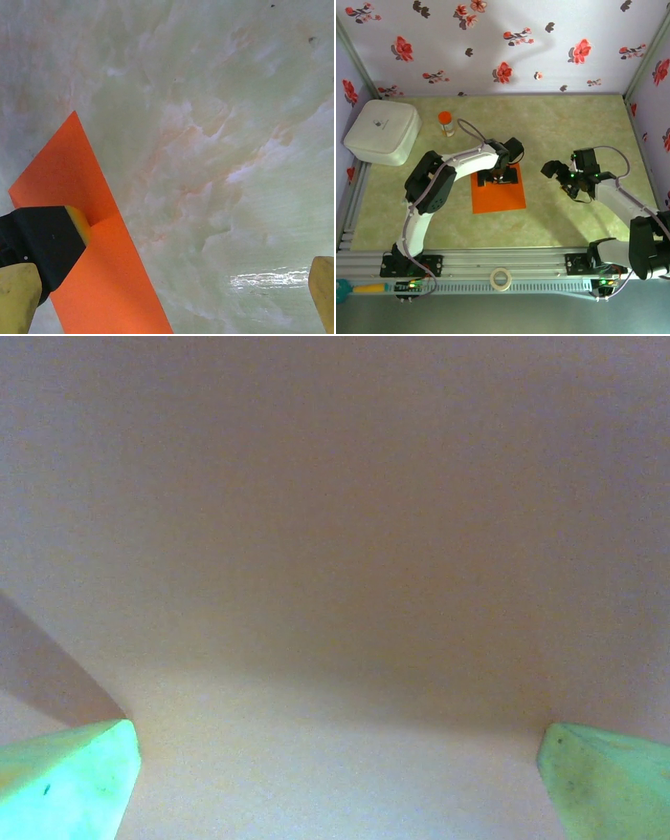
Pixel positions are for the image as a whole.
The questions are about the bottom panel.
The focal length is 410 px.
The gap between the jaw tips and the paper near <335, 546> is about 4.1cm.
